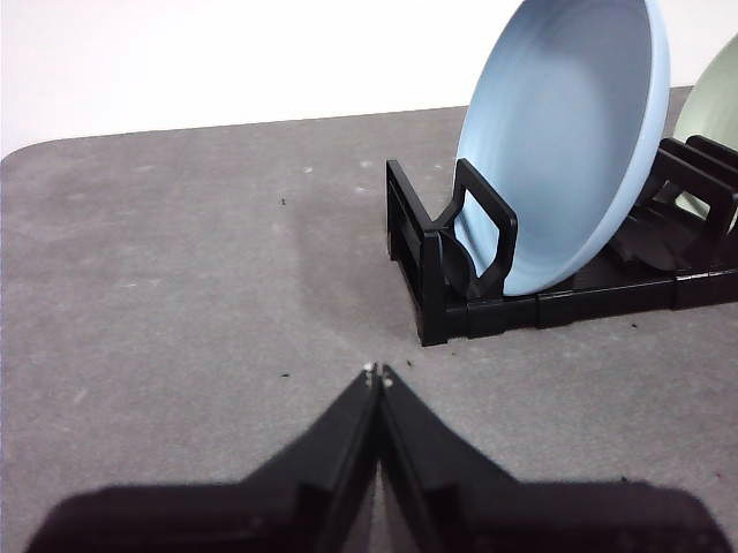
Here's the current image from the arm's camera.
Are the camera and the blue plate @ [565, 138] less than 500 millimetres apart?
yes
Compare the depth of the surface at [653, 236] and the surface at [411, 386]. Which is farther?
The surface at [653, 236] lies farther out.
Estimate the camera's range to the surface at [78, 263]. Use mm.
About 417 millimetres from the camera.
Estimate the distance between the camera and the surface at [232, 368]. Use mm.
Roughly 308 millimetres from the viewpoint.
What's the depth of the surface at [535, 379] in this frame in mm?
It's about 292 millimetres away.
